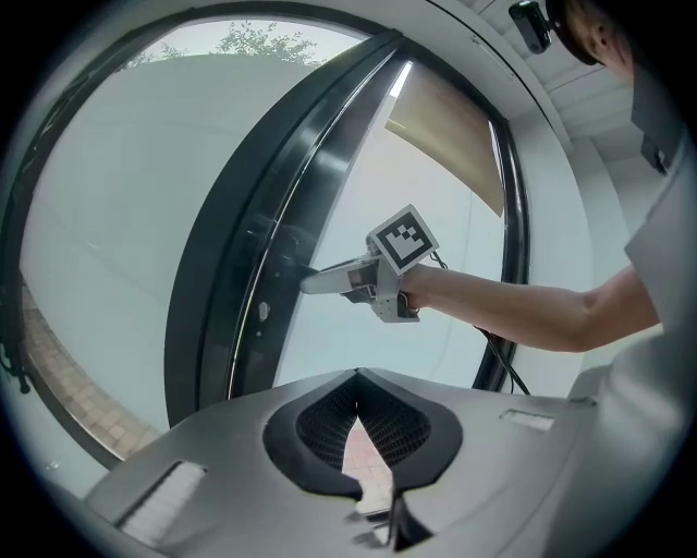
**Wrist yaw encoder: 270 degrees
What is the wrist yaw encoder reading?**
270 degrees

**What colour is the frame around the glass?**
Black

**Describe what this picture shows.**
A fisheye view over a gripper's black jaws shows a person's arm holding another gripper device with a black and white square marker, next to a dark-framed glass door or window.

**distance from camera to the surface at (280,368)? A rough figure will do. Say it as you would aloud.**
two hundred seventy-seven millimetres

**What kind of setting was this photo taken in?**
Beside a large glass door or window

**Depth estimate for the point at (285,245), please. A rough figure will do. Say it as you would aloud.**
two hundred seventy-six millimetres

